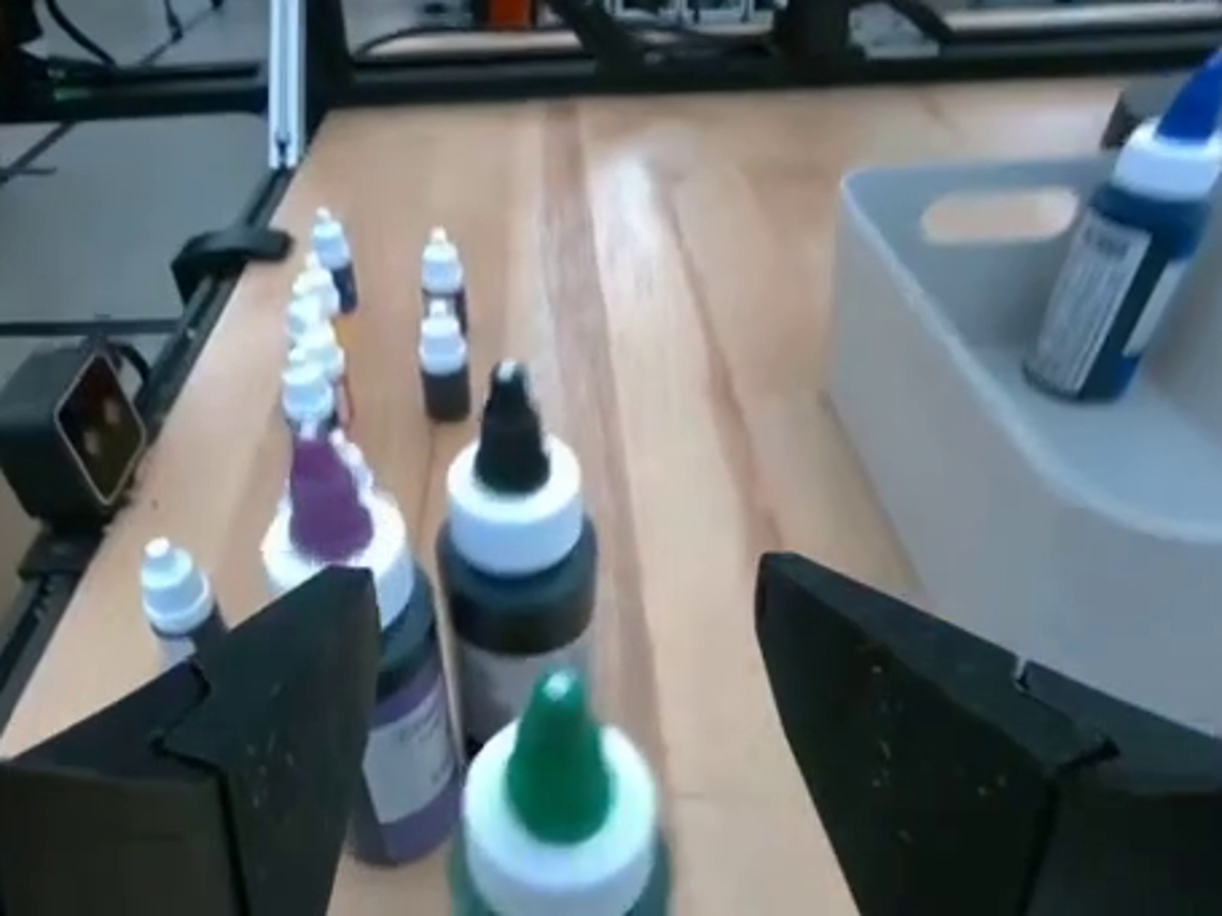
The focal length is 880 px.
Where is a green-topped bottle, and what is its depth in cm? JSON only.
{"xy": [557, 852], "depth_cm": 11.6}
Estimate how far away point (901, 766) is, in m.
0.077
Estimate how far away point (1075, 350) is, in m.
0.319
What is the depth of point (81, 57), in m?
0.676
